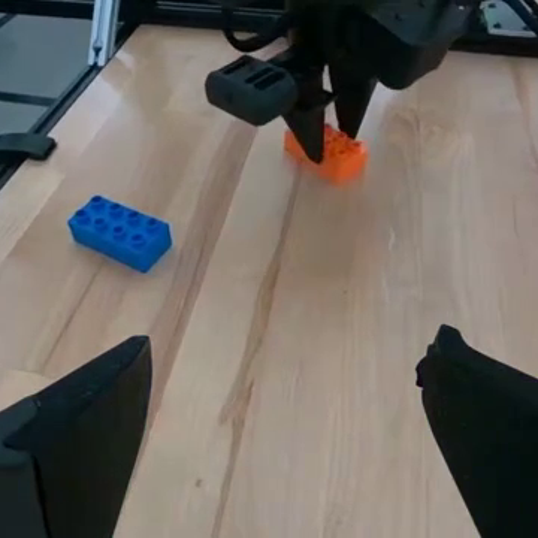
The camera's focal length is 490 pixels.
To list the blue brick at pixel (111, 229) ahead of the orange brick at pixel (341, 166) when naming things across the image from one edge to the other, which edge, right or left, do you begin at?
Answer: left
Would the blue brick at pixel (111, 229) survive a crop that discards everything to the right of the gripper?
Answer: yes
